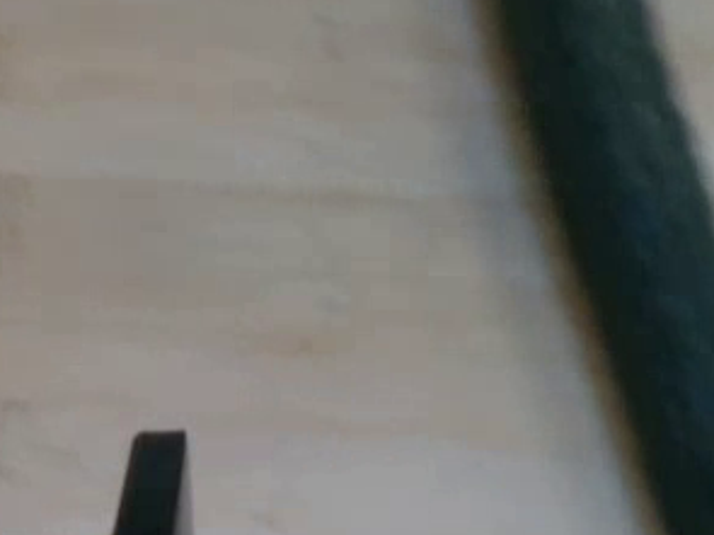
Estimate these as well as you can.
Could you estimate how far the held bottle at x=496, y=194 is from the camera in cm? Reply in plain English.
I'd need a view that shows the held bottle, and this one doesn't.
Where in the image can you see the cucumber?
x=647, y=265
